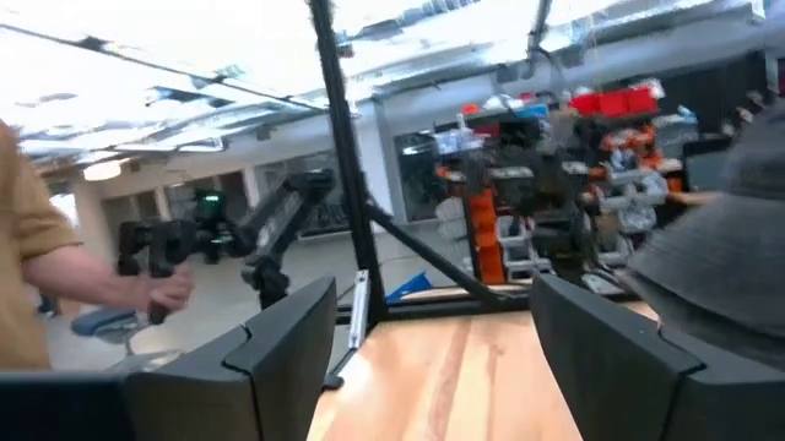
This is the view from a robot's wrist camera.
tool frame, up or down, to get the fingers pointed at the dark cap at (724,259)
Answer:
It's down in the gripper's frame.
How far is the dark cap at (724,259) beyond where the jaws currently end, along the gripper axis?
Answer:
It's 10.7 cm.
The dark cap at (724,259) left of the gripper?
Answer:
no
